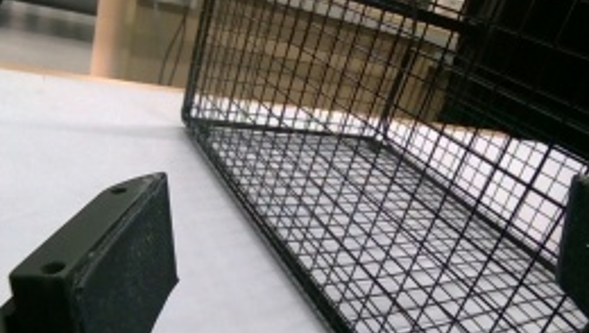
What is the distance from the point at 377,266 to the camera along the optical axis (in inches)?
11.71

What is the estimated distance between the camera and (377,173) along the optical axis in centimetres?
44.1

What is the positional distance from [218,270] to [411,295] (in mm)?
110

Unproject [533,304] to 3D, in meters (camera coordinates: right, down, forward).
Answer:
(0.155, 0.089, 0.306)

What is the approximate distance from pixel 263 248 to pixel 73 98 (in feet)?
0.732

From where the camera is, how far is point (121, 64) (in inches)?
66.18

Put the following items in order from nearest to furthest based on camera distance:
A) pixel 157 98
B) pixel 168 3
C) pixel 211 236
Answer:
pixel 211 236 → pixel 157 98 → pixel 168 3

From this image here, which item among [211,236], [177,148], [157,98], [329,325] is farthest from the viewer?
[157,98]

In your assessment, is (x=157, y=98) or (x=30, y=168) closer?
(x=30, y=168)

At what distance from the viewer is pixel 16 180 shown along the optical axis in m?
0.275

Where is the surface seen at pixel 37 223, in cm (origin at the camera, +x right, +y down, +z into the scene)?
(-12.6, 2.8, 24.6)

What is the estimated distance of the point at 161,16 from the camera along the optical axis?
1.622m

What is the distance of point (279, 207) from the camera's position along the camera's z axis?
31.0 cm

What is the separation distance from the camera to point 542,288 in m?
0.331

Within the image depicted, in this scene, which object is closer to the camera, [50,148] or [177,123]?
[50,148]

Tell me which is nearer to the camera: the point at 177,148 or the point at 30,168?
the point at 30,168

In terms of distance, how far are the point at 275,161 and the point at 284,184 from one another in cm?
4.4

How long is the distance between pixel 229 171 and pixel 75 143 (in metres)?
0.102

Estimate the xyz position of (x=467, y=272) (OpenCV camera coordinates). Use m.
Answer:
(0.116, 0.072, 0.321)

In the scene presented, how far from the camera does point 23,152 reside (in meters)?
0.304

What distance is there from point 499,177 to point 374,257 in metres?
0.295

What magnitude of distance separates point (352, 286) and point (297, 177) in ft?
0.413

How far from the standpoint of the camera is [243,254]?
0.270 m
